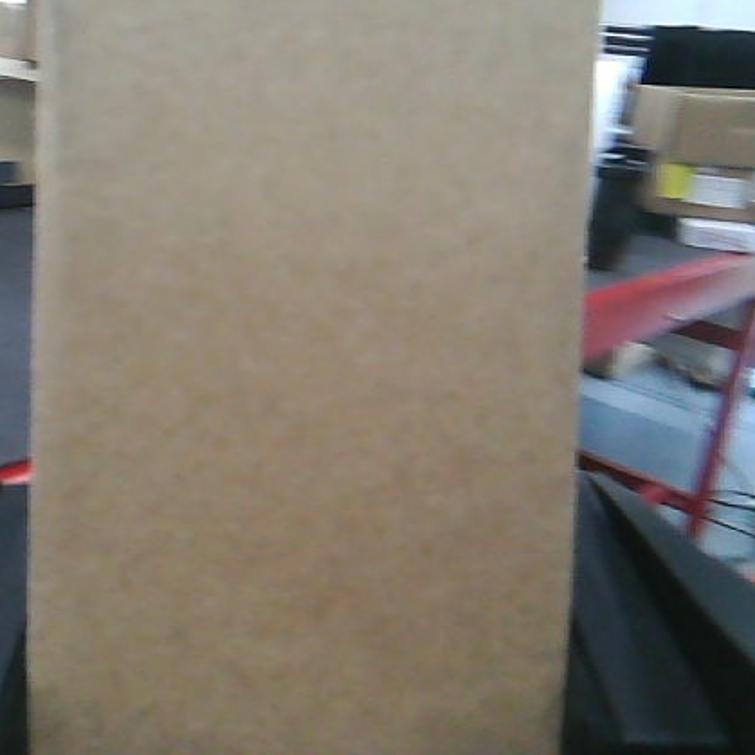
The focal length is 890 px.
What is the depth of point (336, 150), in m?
0.106
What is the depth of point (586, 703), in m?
0.080
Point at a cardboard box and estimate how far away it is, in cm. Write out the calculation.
Location: (318, 343)
Edge pixels: (35, 317), (579, 327)
Span in pixels = sqrt((579 - 35)^2 + (327 - 317)^2) = 544 px
True span ≈ 6.0 cm
Depth = focal length * true span / span in pixels = 890 * 6.0 / 544 = 9.8 cm
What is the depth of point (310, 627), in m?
0.102
